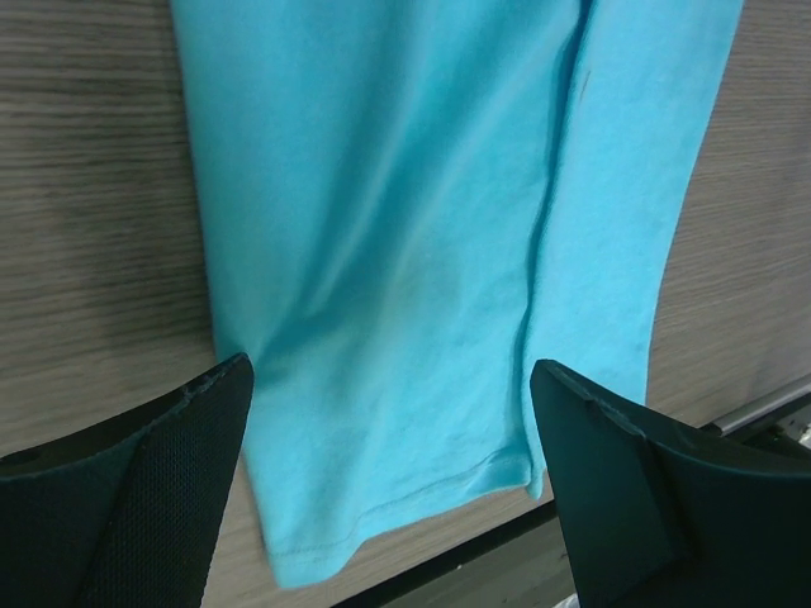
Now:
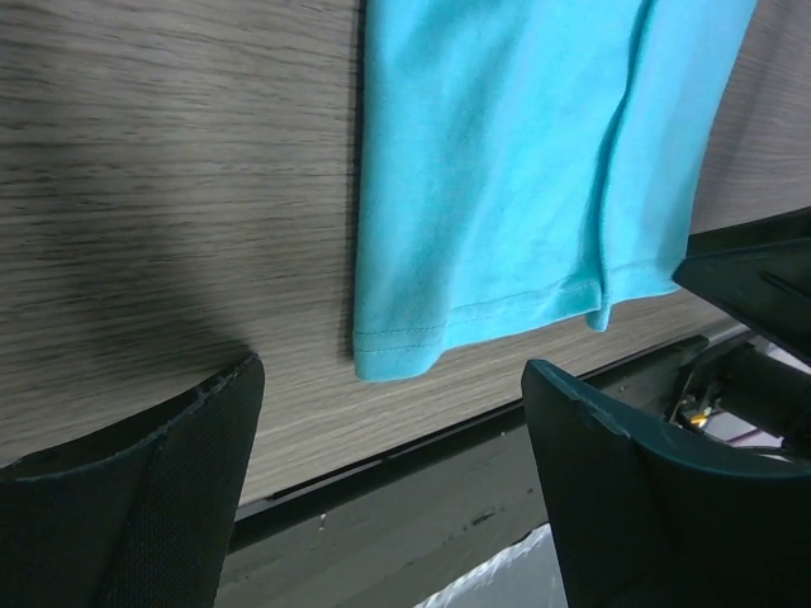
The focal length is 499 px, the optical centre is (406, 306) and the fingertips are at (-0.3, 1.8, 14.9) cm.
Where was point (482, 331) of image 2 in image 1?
[401, 519]
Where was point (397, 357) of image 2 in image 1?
[306, 568]
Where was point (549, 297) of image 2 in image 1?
[475, 475]
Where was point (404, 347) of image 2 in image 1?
[312, 560]
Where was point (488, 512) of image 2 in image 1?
out of view
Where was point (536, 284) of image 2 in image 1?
[458, 469]
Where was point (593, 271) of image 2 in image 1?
[522, 447]
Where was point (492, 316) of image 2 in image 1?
[409, 507]
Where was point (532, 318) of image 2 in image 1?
[457, 498]
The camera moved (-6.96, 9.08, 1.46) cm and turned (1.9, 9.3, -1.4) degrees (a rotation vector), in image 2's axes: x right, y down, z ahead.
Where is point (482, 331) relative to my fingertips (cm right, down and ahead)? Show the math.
In image 1: (401, 519)
Lens distortion: small
Corrected for the turn = (401, 519) rotated by (-1.9, -9.3, 1.4) degrees = (313, 541)
Disparity in y = 541 - 331 = 210 px
Pixels from centre = 541 - 306 = 235 px
Depth = (focal length * move down - pixels from centre * move ahead) / disparity = (499 * 9.08 - 235 * 1.46) / 210 = (4530.92 - 343.1) / 210 = 4187.82 / 210 = 19.9 cm
Right of the camera = (x - centre x) * depth / focal length = (482 - 406) * 19.9 / 499 = 3.0 cm
Down from the camera = (y - centre y) * depth / focal length = (331 - 306) * 19.9 / 499 = 1.0 cm
Offset = (right, down, depth) - fingertips = (3.0, 1.0, 19.9) - (-0.3, 1.8, 14.9) = (3.3, -0.8, 5.0) cm
Between the fingers? no
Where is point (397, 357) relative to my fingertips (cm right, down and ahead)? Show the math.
In image 1: (306, 568)
Lens distortion: small
Corrected for the turn = (306, 568) rotated by (-1.9, -9.3, 1.4) degrees = (208, 599)
Disparity in y = 599 - 357 = 242 px
Pixels from centre = 599 - 306 = 293 px
Depth = (focal length * move down - pixels from centre * move ahead) / disparity = (499 * 9.08 - 293 * 1.46) / 242 = (4530.92 - 427.78) / 242 = 4103.14 / 242 = 17.0 cm
Right of the camera = (x - centre x) * depth / focal length = (397 - 406) * 17.0 / 499 = -0.3 cm
Down from the camera = (y - centre y) * depth / focal length = (357 - 306) * 17.0 / 499 = 1.7 cm
Offset = (right, down, depth) - fingertips = (-0.3, 1.7, 17.0) - (-0.3, 1.8, 14.9) = (0.0, -0.1, 2.1) cm
Between the fingers? maybe
